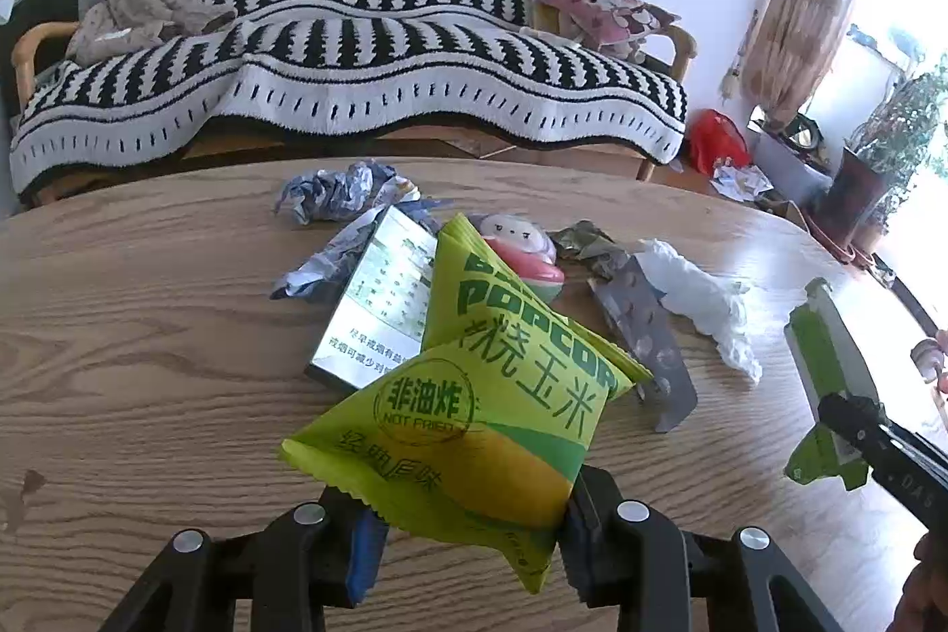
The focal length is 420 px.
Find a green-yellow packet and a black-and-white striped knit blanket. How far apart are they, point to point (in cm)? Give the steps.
Green-yellow packet: pixel (466, 443), depth ~ 8.1 cm
Black-and-white striped knit blanket: pixel (312, 64), depth ~ 60.5 cm
Gap in the image plane ~ 57.6 cm
Depth gap = 60.5 - 8.1 = 52.4 cm
Distance = sqrt(gap in the image plane**2 + depth gap**2) = sqrt(57.6**2 + 52.4**2) = 77.9 cm
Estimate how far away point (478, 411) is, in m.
0.082
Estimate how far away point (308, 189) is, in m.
0.245
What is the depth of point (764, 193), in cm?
191.1
